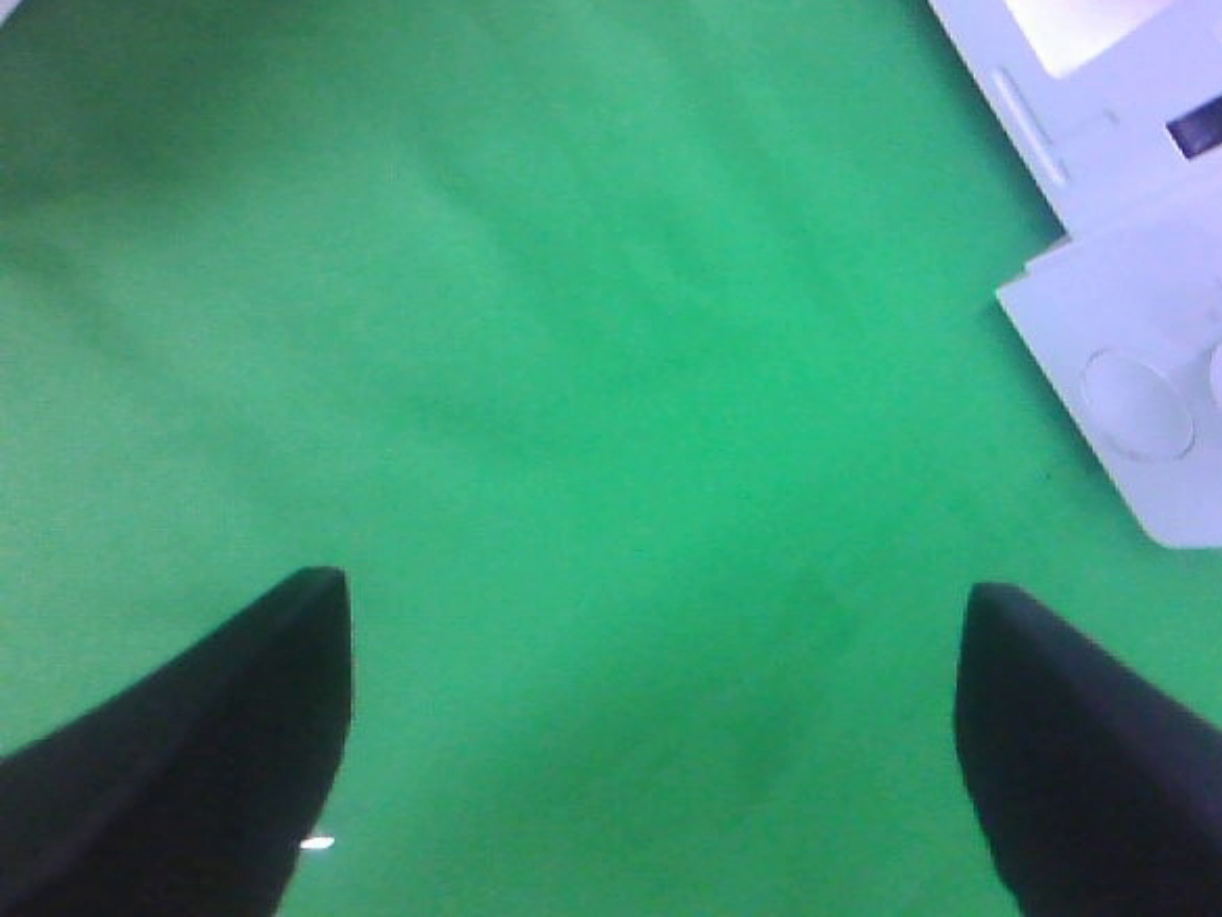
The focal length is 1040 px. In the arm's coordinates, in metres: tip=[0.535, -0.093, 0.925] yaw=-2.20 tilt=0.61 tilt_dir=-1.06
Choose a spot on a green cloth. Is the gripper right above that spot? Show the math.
Green cloth: at (527, 270)
Going straight down, the gripper lands at: (479, 605)
Offset right in the image ≈ 0.010 m
Offset up in the image ≈ 0.094 m
Image right, in the arm's axes = (cos(yaw), sin(yaw)) = (cos(-2.20), sin(-2.20)) = (-0.589, -0.808)
Image up, in the arm's axes = (-sin(yaw), cos(yaw)) = (0.808, -0.589)
Move = offset right × image right + offset up × image up = 0.010 × (-0.589, -0.808) + 0.094 × (0.808, -0.589) = (0.070, -0.063) m
Target = tip + move = (0.535, -0.093) + (0.070, -0.063) = (0.605, -0.156) m
Distance to move = √(0.070² + (-0.063)²) = 0.094 m
Lined up (within 0.02 m)? 0.094 ≥ 0.02, so no
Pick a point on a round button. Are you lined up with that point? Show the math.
Round button: at (1139, 410)
Going straight down, the gripper lands at: (479, 605)
Offset right in the image ≈ 0.160 m
Offset up in the image ≈ 0.050 m
Image right, in the arm's axes = (cos(yaw), sin(yaw)) = (cos(-2.20), sin(-2.20)) = (-0.589, -0.808)
Image up, in the arm's axes = (-sin(yaw), cos(yaw)) = (0.808, -0.589)
Move = offset right × image right + offset up × image up = 0.160 × (-0.589, -0.808) + 0.050 × (0.808, -0.589) = (-0.054, -0.159) m
Target = tip + move = (0.535, -0.093) + (-0.054, -0.159) = (0.481, -0.252) m
Distance to move = √((-0.054)² + (-0.159)²) = 0.168 m
Lined up (within 0.02 m)? 0.168 ≥ 0.02, so no
